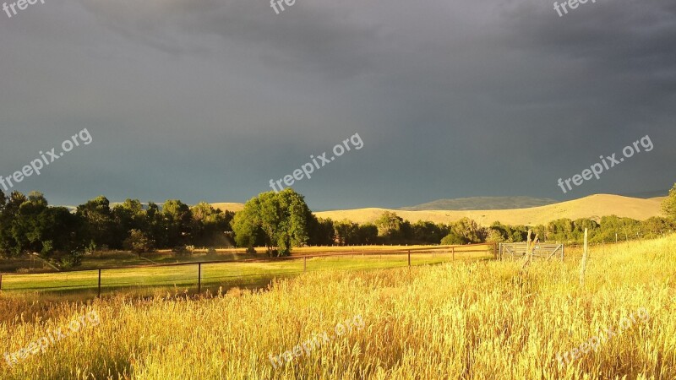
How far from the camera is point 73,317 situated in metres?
9.52

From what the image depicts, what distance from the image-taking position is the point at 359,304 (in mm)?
8445

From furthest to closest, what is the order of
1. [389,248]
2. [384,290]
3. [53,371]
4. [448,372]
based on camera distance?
[389,248], [384,290], [53,371], [448,372]

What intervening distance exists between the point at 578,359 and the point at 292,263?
52583 mm

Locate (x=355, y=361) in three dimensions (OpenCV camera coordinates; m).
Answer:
(0.18, 1.74, 4.88)

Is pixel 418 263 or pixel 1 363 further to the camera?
pixel 418 263

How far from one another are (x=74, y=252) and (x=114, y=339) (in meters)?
47.5

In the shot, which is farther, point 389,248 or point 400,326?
point 389,248

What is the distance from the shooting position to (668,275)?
40.0 feet

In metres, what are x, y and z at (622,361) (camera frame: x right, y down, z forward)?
(3.09, 1.86, 5.20)

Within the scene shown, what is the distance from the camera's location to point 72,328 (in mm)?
8070

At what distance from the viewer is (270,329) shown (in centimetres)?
637

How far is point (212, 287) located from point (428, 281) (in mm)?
16228

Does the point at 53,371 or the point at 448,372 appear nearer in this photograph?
the point at 448,372

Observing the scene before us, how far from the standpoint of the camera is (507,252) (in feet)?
92.6

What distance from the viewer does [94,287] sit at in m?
31.1

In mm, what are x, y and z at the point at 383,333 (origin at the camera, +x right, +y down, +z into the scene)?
(599, 1898, 6348)

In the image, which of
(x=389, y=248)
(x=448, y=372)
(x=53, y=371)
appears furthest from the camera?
(x=389, y=248)

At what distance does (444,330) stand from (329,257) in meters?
51.6

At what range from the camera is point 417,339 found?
596cm

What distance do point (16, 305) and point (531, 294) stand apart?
55.7ft

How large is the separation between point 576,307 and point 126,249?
7251 centimetres

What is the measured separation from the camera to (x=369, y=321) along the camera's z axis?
22.3ft
